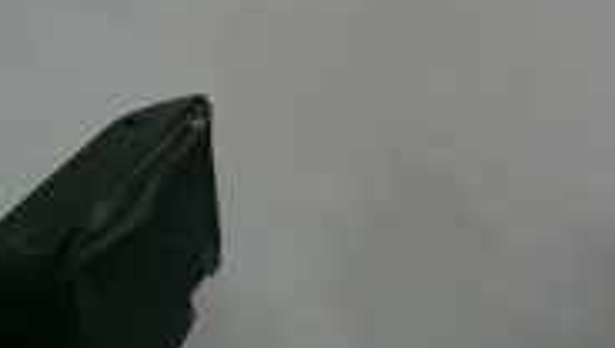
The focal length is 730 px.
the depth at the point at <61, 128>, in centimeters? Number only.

14.7

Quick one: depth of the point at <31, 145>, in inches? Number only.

5.8

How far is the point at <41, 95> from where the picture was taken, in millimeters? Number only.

151

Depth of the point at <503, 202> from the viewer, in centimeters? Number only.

12.7

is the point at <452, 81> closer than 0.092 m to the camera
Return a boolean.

false

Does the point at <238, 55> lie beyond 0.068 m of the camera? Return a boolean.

true

